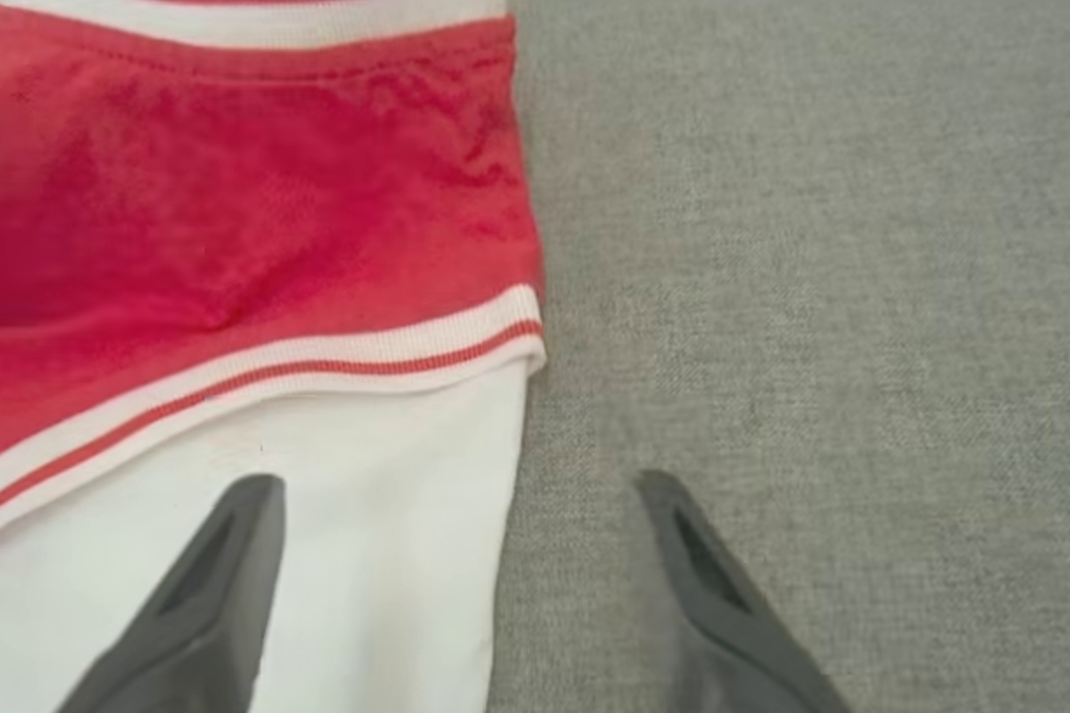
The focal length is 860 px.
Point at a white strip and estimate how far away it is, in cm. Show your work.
Location: (450, 0)
Edges: (53, 14), (504, 4)
Apparent size = √((504 - 53)² + (14 - 4)²) = 451 px
Physical size ≈ 8.6 cm
Distance from the camera = focal length · physical size / apparent size = 860 · 8.6 / 451 = 16.4 cm
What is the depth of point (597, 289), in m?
0.176
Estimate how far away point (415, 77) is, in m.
0.164
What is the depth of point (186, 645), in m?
0.079
